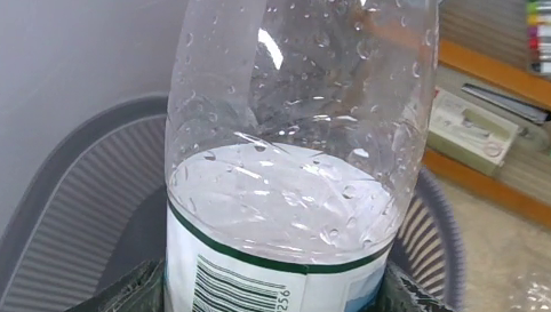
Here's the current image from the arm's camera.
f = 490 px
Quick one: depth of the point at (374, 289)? Around 11.5 cm.
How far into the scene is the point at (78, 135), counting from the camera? Around 29.1 cm.
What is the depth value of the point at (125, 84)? Around 37.3 cm.
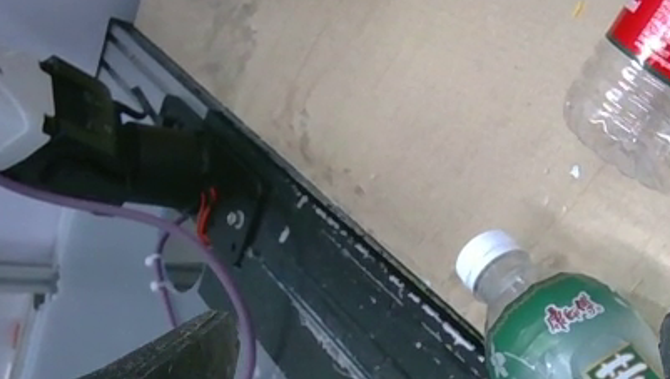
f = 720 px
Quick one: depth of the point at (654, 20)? Around 23.4 cm.
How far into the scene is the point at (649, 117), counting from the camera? Around 23.8 cm.
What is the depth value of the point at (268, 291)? Around 51.9 cm.
